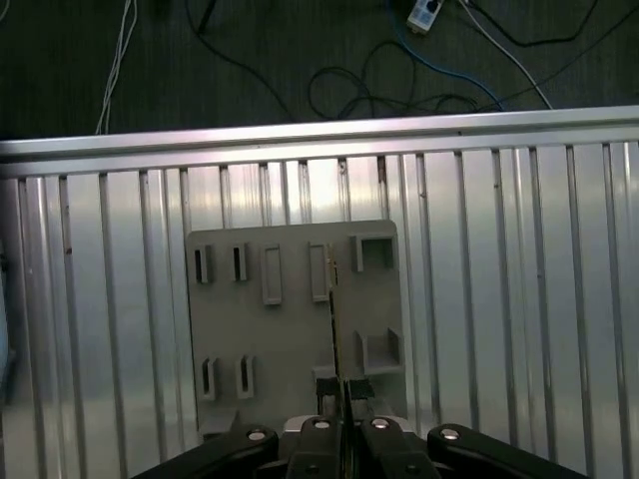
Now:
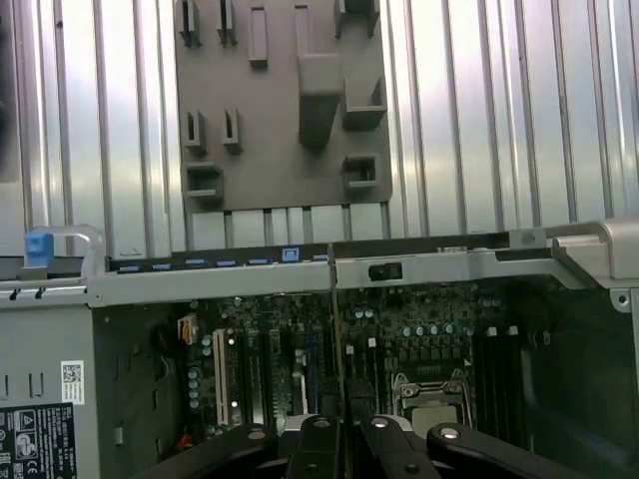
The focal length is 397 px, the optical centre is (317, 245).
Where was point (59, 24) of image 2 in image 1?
[69, 251]
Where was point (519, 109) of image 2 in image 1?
[537, 334]
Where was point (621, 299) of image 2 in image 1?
out of view
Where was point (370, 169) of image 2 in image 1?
hidden
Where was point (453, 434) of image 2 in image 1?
on the gripper
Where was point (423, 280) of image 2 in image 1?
out of view
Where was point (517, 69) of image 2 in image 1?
[536, 292]
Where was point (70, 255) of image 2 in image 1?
out of view
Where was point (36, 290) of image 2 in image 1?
out of view
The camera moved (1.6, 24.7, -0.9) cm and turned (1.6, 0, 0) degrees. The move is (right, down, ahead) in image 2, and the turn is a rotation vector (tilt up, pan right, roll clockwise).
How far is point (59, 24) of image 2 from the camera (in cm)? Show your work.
Match in image 1: (69, 251)
Lens distortion: small
With the camera's turn undone = (69, 251) rotated by (-1.6, 0, 0) degrees = (69, 262)
Parallax in y = 262 - 24 = 238 px
Pixels from centre = 262 - 245 = 17 px
Depth = (focal length * move down - pixels from centre * move ahead) / parallax = (397 * 24.7 - 17 * (-0.9)) / 238 = (9805.9 - (-15.3)) / 238 = 9821.2 / 238 = 41.3 cm
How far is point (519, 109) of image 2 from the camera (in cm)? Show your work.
Match in image 1: (537, 334)
Lens distortion: small
With the camera's turn undone = (537, 334) rotated by (-1.6, 0, 0) degrees = (538, 346)
Parallax in y = 346 - 109 = 237 px
Pixels from centre = 346 - 245 = 101 px
Depth = (focal length * move down - pixels from centre * move ahead) / parallax = (397 * 24.7 - 101 * (-0.9)) / 237 = (9805.9 - (-90.9)) / 237 = 9896.8 / 237 = 41.8 cm
